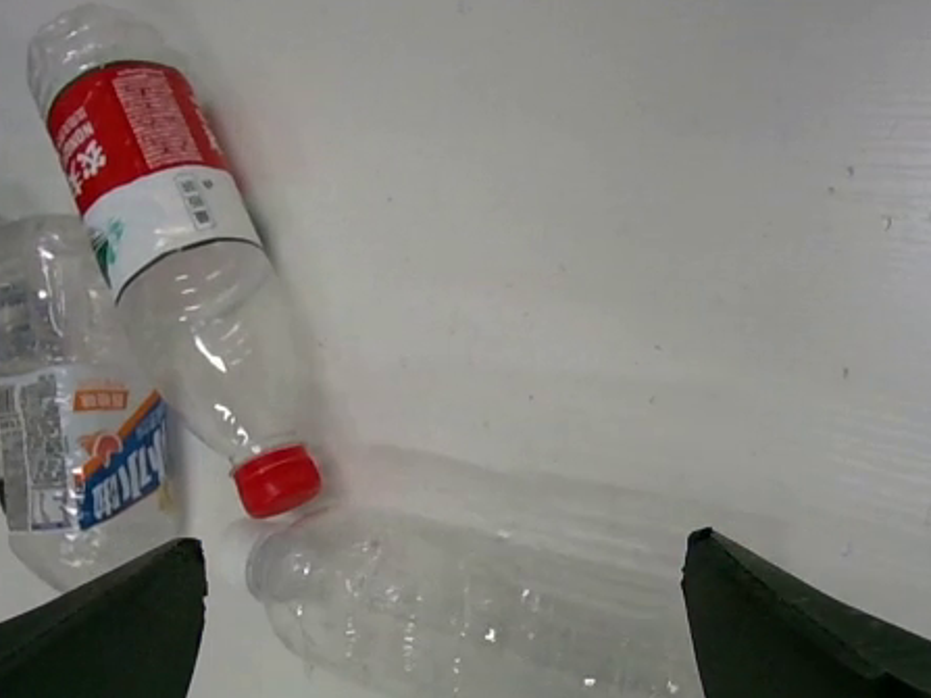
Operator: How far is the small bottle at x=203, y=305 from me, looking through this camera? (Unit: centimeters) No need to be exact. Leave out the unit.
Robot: 32
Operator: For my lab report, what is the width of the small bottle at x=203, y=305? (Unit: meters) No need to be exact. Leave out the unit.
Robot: 0.06
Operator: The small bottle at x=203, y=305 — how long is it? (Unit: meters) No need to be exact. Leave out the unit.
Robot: 0.22
